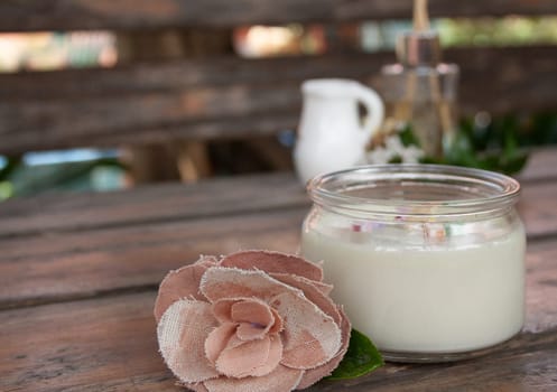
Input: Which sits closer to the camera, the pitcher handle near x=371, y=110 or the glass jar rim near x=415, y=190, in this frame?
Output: glass jar rim
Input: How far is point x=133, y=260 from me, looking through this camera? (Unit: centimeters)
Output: 61.4
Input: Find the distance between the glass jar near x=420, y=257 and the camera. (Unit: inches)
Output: 17.8
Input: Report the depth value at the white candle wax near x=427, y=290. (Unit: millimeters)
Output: 453
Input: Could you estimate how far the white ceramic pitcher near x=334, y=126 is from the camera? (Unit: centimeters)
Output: 75.5
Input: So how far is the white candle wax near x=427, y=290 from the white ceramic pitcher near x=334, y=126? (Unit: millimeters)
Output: 312
